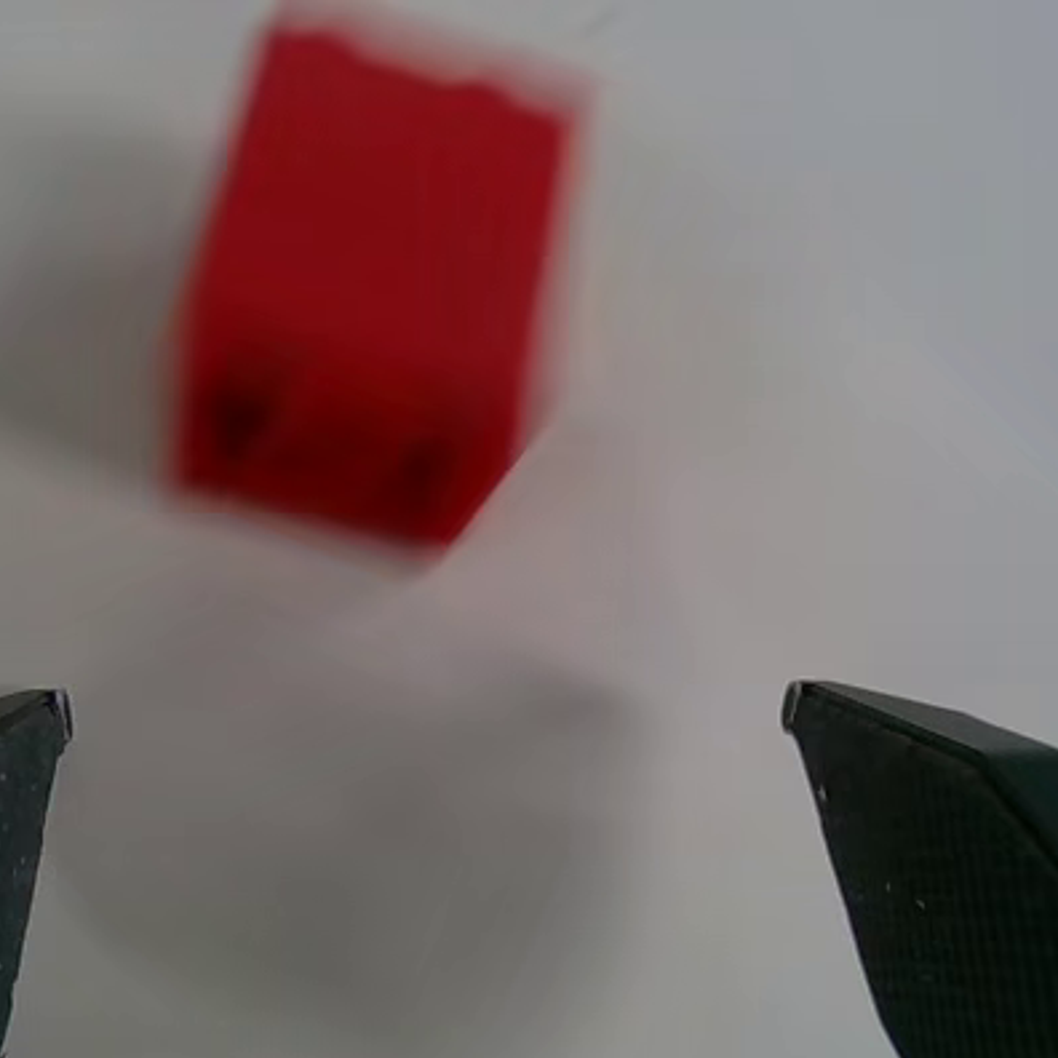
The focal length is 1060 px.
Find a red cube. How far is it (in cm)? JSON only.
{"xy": [375, 284], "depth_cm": 9.7}
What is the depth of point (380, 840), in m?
0.12
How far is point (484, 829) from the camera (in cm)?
11.9
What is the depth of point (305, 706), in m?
0.12
